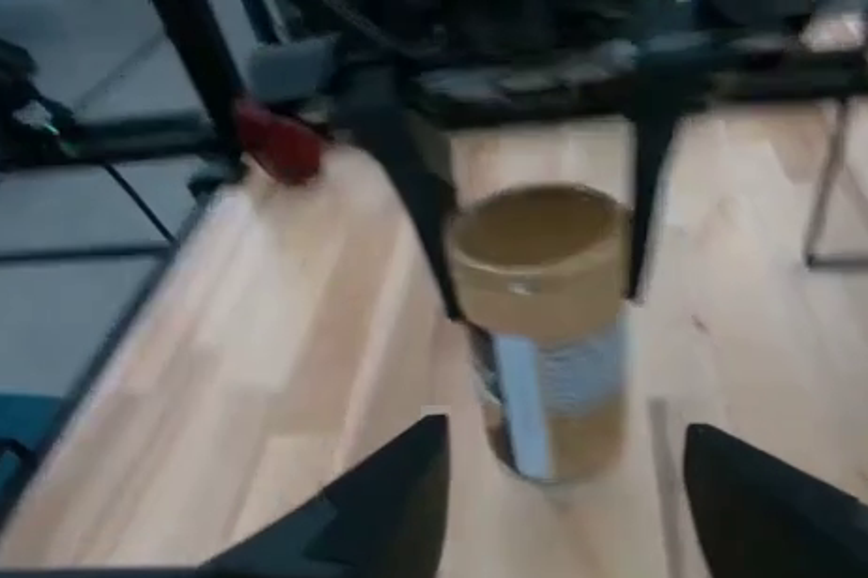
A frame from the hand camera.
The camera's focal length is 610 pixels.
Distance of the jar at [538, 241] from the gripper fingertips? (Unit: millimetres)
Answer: Roughly 103 millimetres.
